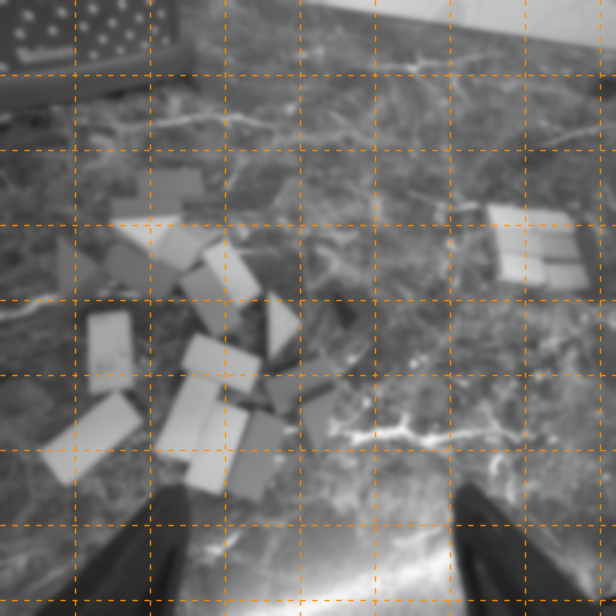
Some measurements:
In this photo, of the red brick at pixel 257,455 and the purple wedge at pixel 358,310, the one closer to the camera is the red brick.
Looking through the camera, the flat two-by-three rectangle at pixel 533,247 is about 41.1 cm away.
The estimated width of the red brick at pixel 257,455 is 3.0 cm.
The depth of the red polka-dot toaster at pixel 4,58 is 29.2 cm.
